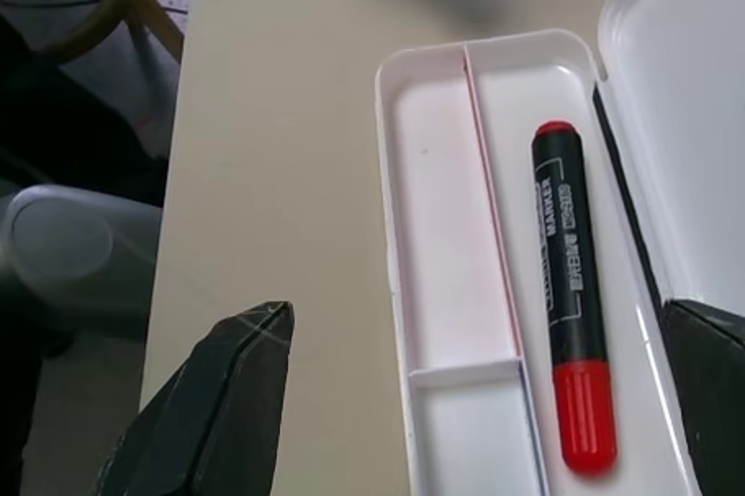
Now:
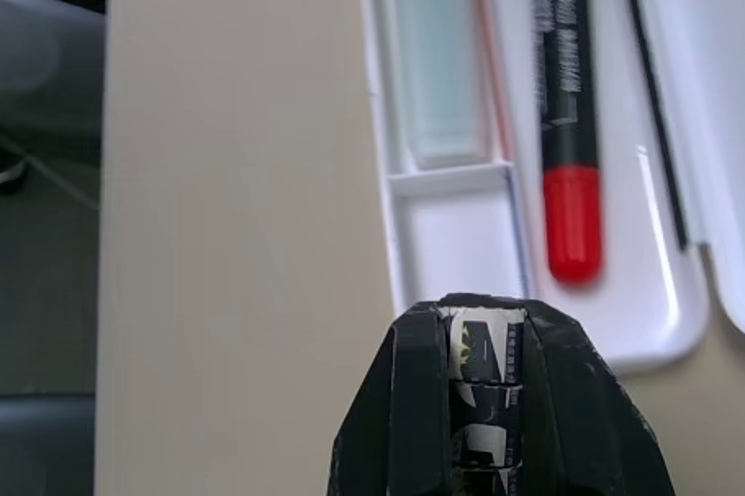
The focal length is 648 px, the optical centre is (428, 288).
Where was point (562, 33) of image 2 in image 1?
[565, 237]
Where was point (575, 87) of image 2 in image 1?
[579, 286]
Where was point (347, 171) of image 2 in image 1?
[369, 364]
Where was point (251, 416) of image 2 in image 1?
out of view
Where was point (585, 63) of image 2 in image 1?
[588, 263]
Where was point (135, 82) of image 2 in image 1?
[179, 284]
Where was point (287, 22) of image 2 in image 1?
[317, 228]
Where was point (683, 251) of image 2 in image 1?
hidden
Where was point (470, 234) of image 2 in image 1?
[486, 426]
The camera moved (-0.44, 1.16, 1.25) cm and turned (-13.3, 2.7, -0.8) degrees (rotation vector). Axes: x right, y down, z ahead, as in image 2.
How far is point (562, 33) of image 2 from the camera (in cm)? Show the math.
Match in image 1: (565, 237)
Lens distortion: small
Without the rotation = (565, 237) rotated by (13.3, -2.7, 0.8) degrees = (541, 83)
Disparity in y = 83 - 33 = 50 px
Pixels from centre = 83 - 288 = -205 px
Depth = (focal length · move down - pixels from centre · move ahead) / disparity = (648 · 1.16 - (-205) · 1.25) / 50 = (751.68 - (-256.25)) / 50 = 1007.93 / 50 = 20.2 cm
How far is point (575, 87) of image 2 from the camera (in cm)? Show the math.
Match in image 1: (579, 286)
Lens distortion: small
Without the rotation = (579, 286) rotated by (13.3, -2.7, 0.8) degrees = (552, 135)
Disparity in y = 135 - 87 = 48 px
Pixels from centre = 135 - 288 = -153 px
Depth = (focal length · move down - pixels from centre · move ahead) / disparity = (648 · 1.16 - (-153) · 1.25) / 48 = (751.68 - (-191.25)) / 48 = 942.93 / 48 = 19.6 cm
